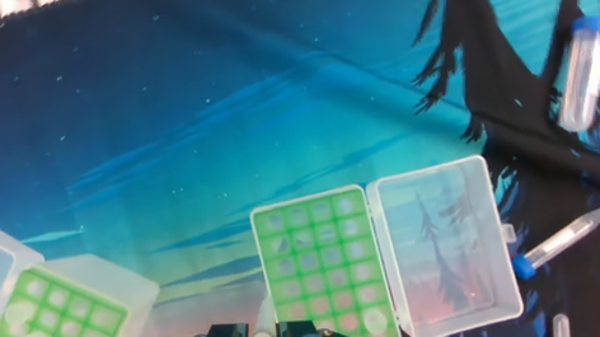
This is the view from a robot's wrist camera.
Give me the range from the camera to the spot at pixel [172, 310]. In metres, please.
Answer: roughly 0.550 metres
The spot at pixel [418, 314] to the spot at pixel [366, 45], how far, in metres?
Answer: roughly 0.264 metres
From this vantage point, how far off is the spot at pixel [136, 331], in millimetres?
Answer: roughly 546 millimetres
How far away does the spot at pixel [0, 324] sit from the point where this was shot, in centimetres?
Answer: roughly 41.5 centimetres
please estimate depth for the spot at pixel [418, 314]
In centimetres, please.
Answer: roughly 55.5 centimetres
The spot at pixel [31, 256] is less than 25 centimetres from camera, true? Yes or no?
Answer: no
